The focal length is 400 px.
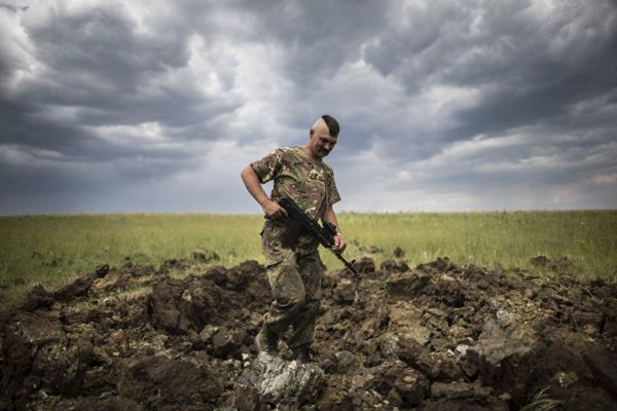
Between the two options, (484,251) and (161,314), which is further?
(484,251)

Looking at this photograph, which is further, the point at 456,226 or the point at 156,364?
the point at 456,226

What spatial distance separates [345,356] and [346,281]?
9.09 feet

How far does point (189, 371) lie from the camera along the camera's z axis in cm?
351

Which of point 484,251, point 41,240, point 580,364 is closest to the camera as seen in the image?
point 580,364

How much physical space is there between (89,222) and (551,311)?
86.2ft

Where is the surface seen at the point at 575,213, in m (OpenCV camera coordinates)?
(14.11, 0.41, 21.41)

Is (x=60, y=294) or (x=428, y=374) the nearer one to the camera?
(x=428, y=374)

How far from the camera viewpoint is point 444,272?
24.8 ft

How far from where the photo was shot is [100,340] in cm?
461

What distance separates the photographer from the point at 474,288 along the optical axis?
6.10m

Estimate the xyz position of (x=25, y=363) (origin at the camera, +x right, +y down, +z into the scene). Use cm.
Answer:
(-238, 133, 341)

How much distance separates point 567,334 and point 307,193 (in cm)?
285

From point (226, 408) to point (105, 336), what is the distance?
2224 mm

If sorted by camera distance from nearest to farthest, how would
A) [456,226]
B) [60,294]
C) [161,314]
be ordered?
[161,314] < [60,294] < [456,226]

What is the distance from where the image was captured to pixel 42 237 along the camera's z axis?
1499 centimetres

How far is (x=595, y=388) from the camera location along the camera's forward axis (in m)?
3.09

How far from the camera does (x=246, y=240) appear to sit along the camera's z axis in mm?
14234

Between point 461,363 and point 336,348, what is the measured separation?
1692 mm

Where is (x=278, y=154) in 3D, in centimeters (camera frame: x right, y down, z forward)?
(-31, -51, 407)

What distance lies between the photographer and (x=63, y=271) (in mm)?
9523

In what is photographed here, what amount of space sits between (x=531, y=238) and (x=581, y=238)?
4.17ft

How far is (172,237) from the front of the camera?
15562mm
